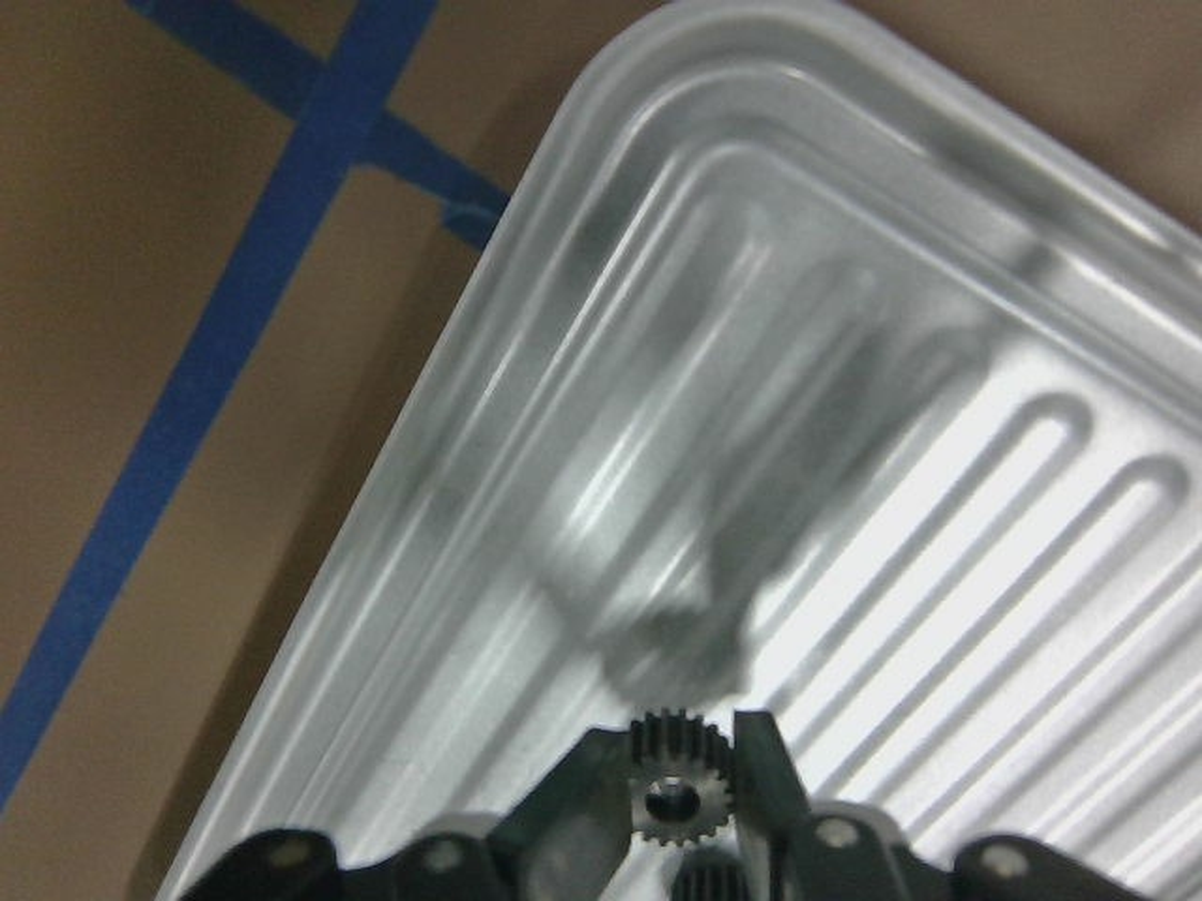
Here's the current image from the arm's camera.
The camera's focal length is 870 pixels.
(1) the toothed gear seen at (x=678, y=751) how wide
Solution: Looks like 1.5 centimetres.
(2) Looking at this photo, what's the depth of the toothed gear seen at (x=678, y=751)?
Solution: About 14.1 centimetres from the camera.
